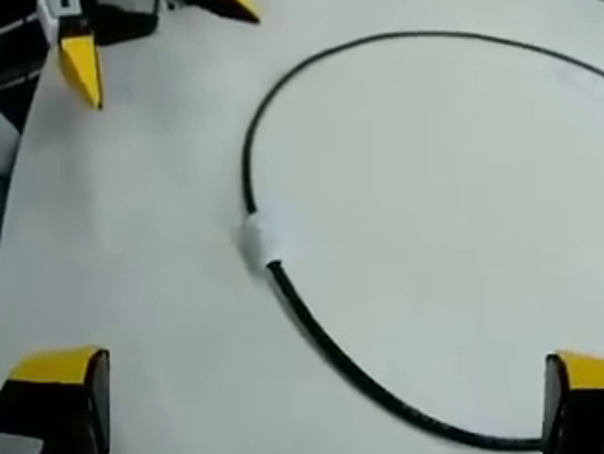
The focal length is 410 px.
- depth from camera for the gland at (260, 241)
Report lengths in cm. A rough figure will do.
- 23 cm
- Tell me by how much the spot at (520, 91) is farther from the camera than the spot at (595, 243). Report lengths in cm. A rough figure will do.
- 14 cm
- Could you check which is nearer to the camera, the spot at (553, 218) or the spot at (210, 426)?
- the spot at (210, 426)
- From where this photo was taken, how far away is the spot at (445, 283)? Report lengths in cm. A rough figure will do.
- 21 cm
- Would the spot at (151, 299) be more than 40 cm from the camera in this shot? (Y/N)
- N
